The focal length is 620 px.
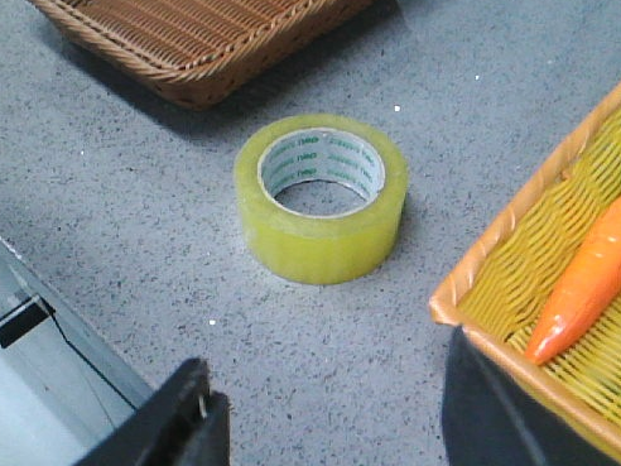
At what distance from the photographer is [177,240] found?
0.418m

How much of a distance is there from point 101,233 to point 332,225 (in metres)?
0.162

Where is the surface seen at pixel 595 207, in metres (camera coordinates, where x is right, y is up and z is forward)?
(0.186, 0.017, 0.406)

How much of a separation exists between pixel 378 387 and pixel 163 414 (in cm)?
27.6

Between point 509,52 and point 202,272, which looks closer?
point 202,272

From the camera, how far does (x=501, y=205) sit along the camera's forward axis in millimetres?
444

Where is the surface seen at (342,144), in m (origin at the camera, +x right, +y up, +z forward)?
(0.022, 0.061, 0.426)

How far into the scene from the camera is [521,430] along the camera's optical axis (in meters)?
0.083

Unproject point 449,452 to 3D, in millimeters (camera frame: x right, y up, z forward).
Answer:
(25, -40, 113)

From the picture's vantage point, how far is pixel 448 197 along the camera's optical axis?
17.67 inches

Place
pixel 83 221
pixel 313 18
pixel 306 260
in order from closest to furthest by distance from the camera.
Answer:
pixel 306 260
pixel 83 221
pixel 313 18

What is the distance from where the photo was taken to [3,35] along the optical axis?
55.9cm

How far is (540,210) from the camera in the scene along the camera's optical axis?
0.367 metres

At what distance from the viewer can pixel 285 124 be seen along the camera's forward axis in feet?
1.385

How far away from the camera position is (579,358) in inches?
14.03

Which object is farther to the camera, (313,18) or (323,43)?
(323,43)

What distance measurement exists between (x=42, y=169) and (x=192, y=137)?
4.33 inches

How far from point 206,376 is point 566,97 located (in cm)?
49.9

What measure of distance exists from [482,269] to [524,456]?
0.261 metres

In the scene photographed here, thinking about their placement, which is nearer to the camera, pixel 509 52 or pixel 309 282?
pixel 309 282

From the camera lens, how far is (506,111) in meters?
0.512

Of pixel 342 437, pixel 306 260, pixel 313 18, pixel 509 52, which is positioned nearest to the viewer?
pixel 342 437
